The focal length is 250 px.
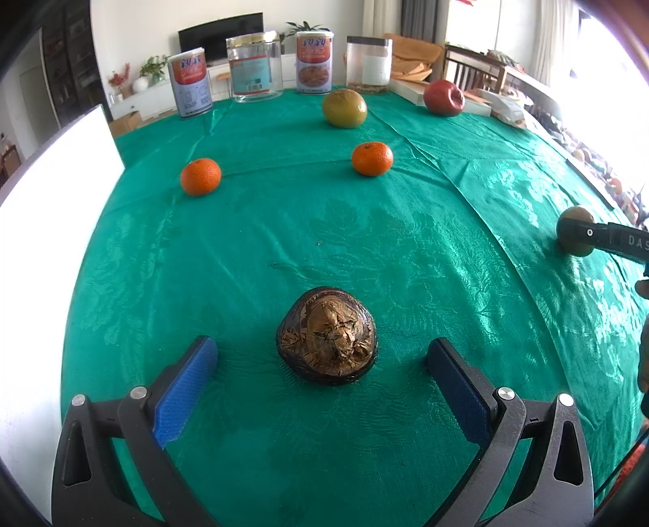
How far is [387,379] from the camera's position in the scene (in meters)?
0.104

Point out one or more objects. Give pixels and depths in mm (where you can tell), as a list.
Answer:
- dark brown dried fruit (327, 333): 91 mm
- white board (53, 195)
- red apple (443, 97): 287 mm

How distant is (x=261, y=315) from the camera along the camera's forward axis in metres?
0.123

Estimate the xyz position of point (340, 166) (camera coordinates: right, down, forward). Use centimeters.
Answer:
(1.6, -8.9, 20.6)

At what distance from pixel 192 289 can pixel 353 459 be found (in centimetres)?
12.2

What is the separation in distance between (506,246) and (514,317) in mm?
63

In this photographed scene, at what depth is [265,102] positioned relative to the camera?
13.28 inches

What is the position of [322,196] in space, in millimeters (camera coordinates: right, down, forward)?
(0, -53, 180)

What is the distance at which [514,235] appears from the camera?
0.161 m

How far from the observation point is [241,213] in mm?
169

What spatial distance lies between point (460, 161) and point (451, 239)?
5.42 inches

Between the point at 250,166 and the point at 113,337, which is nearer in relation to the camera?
the point at 113,337

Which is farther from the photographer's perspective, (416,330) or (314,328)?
(416,330)

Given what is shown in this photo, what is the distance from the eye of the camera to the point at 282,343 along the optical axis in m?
0.096

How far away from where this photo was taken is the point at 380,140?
0.797ft

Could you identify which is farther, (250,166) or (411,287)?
(250,166)

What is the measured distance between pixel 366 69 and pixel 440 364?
468 millimetres

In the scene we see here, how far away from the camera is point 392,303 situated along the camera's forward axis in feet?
0.419
